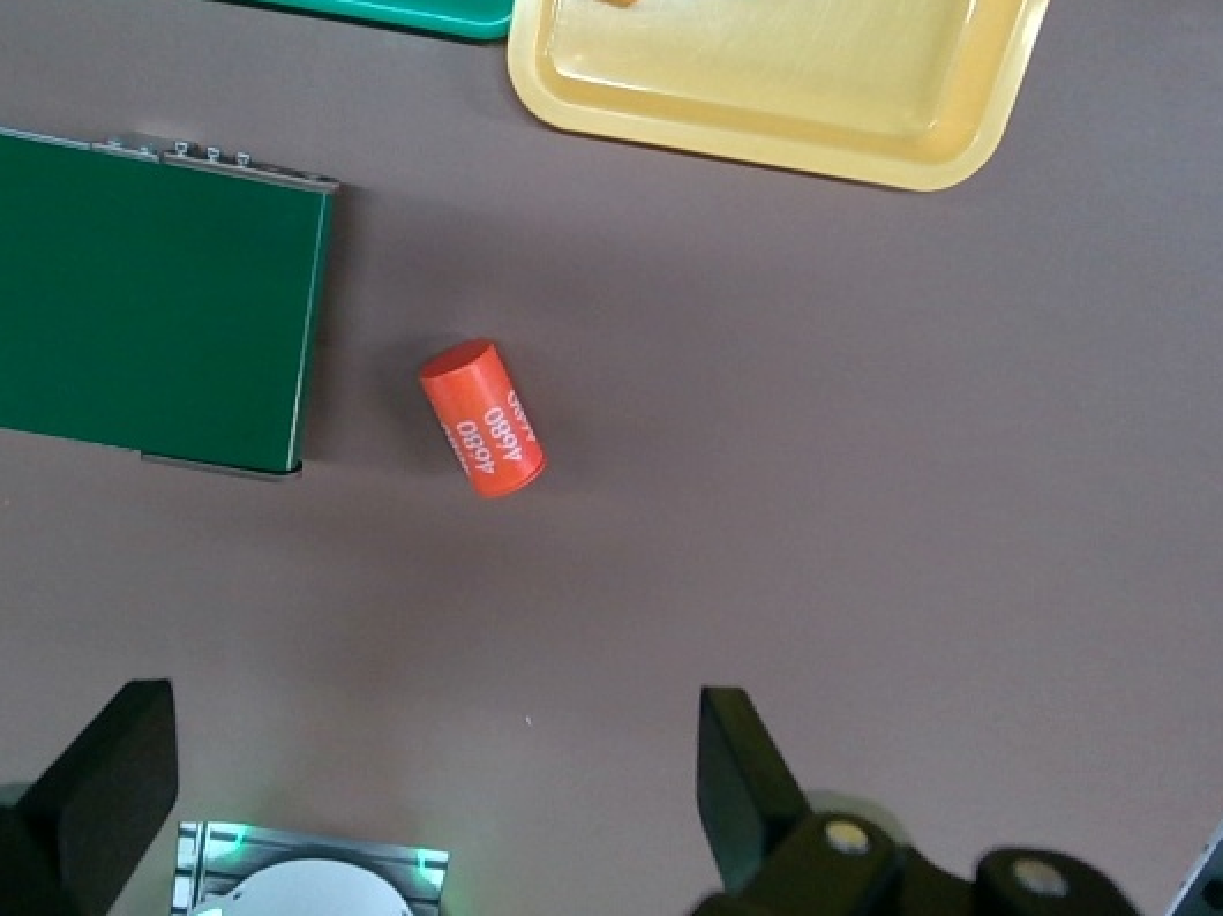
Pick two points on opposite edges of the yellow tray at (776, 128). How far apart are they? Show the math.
True size ≈ 26.7 cm
Edges: (515, 9), (1044, 9)
Apparent size = 1044 − 515 = 529 px
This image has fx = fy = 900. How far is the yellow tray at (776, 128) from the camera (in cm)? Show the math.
Depth = focal length × true size / apparent size = 900 × 26.7 / 529 = 45.4 cm
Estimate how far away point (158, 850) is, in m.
0.652
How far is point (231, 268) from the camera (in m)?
0.436
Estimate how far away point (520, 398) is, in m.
0.538
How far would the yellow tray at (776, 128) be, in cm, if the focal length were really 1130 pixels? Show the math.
Depth = focal length × true size / apparent size = 1130 × 26.7 / 529 = 57.0 cm
